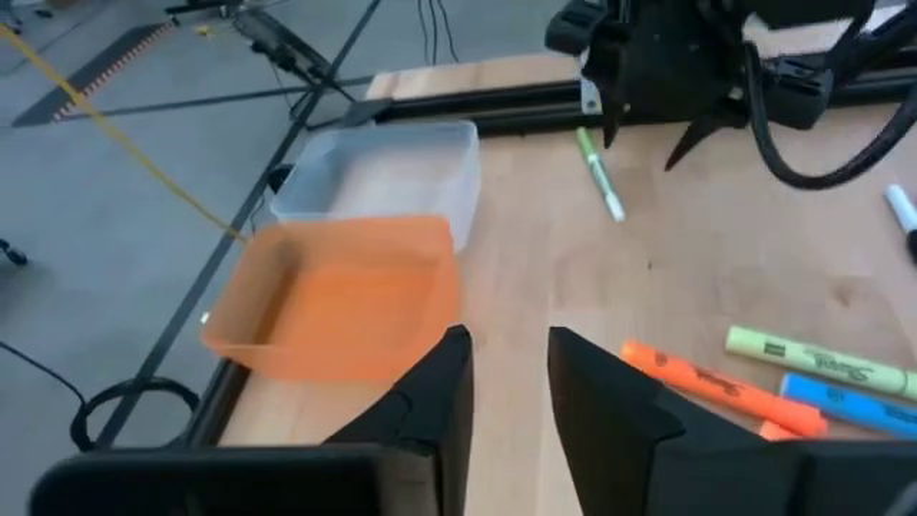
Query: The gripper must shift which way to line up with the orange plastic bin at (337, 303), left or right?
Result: left
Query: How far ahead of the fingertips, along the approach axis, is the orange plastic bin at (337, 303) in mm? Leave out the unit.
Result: 290
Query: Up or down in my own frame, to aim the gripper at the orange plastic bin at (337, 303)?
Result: down
